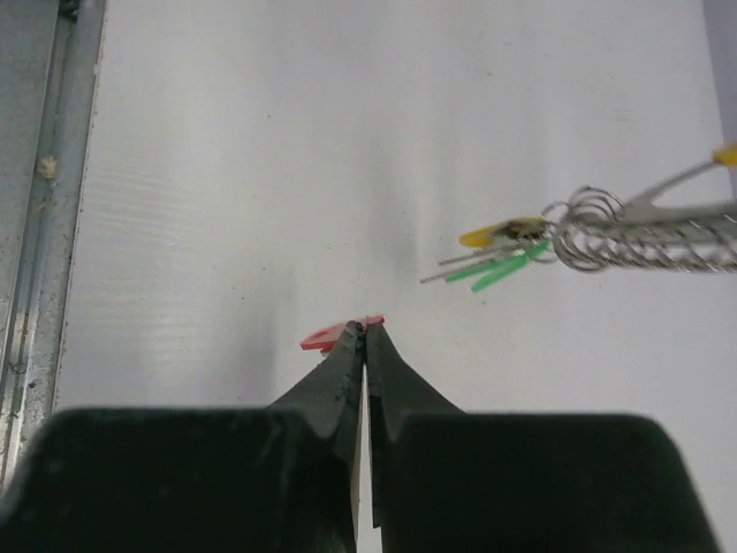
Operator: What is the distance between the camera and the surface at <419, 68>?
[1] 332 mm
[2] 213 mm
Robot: 1
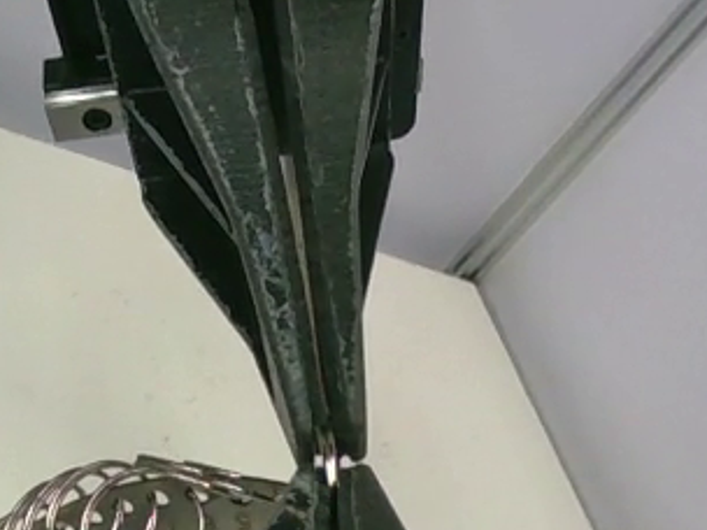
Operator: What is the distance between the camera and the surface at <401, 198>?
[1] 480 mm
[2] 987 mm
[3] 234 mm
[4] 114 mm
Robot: 2
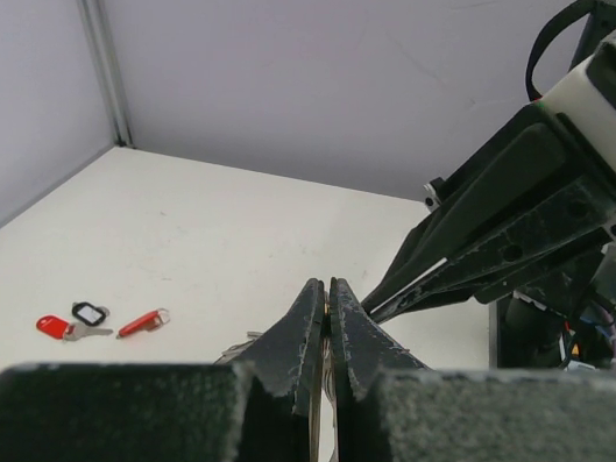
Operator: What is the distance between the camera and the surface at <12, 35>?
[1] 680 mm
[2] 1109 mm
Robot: 1
